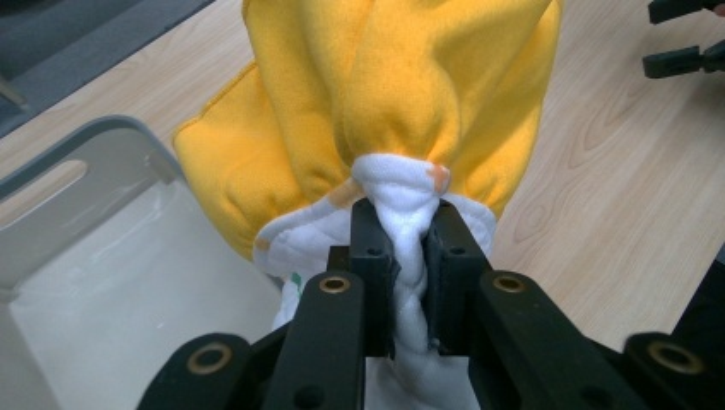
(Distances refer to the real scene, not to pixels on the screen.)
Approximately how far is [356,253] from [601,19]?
0.508 meters

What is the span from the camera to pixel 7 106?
1.169 m

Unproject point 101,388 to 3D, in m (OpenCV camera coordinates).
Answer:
(-0.203, 0.143, 0.286)

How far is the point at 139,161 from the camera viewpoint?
0.330 m

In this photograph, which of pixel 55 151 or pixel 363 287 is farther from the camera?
pixel 55 151

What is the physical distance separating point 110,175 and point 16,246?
0.089 metres

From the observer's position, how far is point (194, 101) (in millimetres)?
406

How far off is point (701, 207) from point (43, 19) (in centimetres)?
187.2

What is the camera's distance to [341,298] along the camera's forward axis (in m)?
0.068

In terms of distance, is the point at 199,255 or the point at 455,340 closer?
the point at 455,340

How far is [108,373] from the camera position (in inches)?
11.44

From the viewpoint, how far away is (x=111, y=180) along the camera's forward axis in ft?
1.068

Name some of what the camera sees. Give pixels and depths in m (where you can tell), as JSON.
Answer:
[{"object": "cloth", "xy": [409, 257]}, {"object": "bin", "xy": [103, 212], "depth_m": 0.338}]

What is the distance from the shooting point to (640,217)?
1.076 feet

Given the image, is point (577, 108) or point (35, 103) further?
point (35, 103)

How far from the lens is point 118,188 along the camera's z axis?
336 mm

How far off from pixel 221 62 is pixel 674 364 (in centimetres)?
46.8

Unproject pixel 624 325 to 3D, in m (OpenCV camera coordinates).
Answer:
(0.208, 0.095, 0.292)
